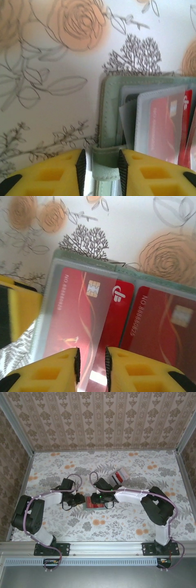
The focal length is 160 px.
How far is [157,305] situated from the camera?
95 millimetres

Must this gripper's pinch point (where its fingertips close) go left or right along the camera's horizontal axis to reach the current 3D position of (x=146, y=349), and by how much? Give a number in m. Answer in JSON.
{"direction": "right", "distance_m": 0.033}

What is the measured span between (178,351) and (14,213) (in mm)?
187

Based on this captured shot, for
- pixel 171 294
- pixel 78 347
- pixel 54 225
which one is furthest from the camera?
pixel 54 225

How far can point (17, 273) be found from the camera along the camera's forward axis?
6.34 inches

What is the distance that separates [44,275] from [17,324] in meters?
0.059

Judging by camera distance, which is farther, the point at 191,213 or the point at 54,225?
the point at 54,225

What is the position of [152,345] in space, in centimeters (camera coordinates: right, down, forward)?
(3.3, 3.1, 9.8)

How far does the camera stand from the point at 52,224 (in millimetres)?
140

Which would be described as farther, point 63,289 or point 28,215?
point 28,215

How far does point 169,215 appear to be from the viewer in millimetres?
103

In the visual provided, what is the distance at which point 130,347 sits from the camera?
0.339 ft

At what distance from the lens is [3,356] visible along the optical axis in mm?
177

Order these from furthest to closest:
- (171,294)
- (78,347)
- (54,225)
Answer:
1. (54,225)
2. (78,347)
3. (171,294)

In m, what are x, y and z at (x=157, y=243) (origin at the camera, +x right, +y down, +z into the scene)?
(0.039, -0.034, 0.107)

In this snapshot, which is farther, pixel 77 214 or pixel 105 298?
pixel 77 214

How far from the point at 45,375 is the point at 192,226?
0.115 metres

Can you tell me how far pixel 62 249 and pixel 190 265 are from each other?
0.098 m

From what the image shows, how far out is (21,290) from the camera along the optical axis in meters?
0.105

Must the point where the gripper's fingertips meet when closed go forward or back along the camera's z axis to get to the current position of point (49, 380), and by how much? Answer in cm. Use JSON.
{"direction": "back", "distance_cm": 3.5}

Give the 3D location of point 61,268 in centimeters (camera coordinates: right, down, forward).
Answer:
(-2.7, -1.9, 11.8)

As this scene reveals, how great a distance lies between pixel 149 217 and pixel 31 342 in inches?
5.99

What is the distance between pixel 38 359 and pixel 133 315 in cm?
8.7

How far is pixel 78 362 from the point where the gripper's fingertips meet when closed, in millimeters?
12

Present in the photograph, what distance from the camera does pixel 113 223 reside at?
0.118m

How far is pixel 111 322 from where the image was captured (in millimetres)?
108

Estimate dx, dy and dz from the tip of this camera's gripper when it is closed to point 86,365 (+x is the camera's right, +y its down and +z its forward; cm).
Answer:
(-0.5, 1.7, 2.3)
